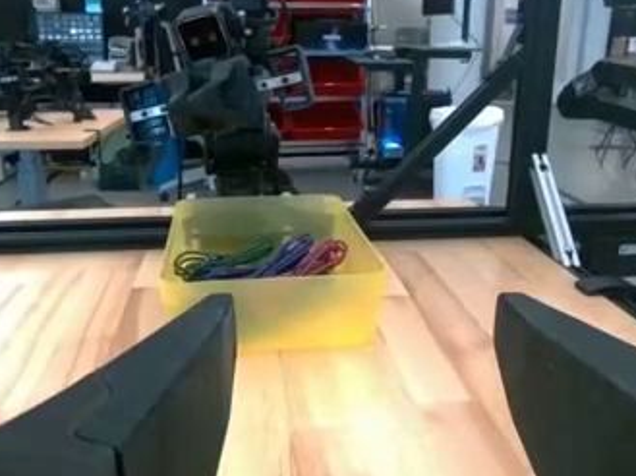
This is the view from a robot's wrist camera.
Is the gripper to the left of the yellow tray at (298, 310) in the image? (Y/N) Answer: N
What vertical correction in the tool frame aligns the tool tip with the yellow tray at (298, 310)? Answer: 18.9 centimeters down
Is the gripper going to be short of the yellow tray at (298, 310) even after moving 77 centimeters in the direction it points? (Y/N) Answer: N
